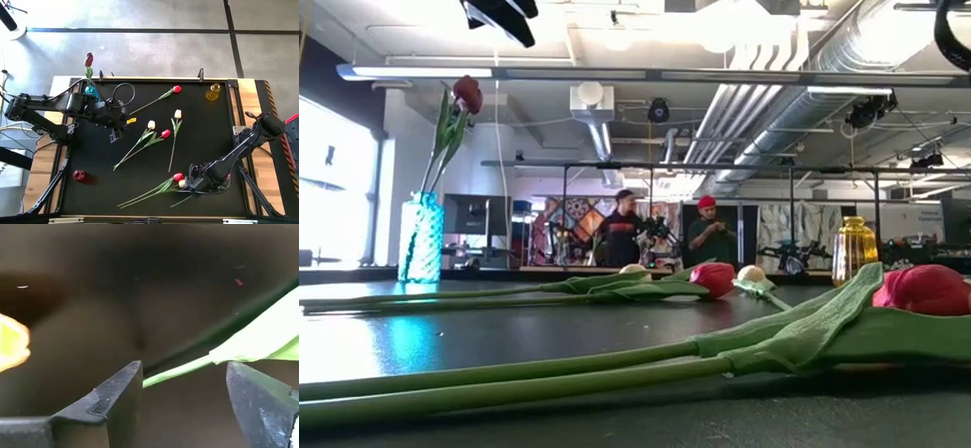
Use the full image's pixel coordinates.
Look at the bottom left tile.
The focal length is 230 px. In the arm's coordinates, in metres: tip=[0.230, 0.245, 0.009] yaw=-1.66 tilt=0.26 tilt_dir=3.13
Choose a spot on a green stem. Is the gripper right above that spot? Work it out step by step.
Green stem: at (178, 371)
Where the gripper would land: (187, 350)
Gap right in the image ≈ -0.005 m
Gap up in the image ≈ -0.015 m
Image right, in the arm's axes = (cos(yaw), sin(yaw)) = (cos(-1.66), sin(-1.66)) = (-0.089, -0.996)
Image up, in the arm's axes = (-sin(yaw), cos(yaw)) = (0.996, -0.089)
Move = gap right · image right + gap up · image up = -0.005 · (-0.089, -0.996) + (-0.015) · (0.996, -0.089) = (-0.014, 0.006) m
New position = tip + move = (0.230, 0.245) + (-0.014, 0.006) = (0.216, 0.251) m
Length of the move = √((-0.014)² + 0.006²) = 0.015 m
Lined up (within 0.02 m)? 0.015 < 0.02, so yes
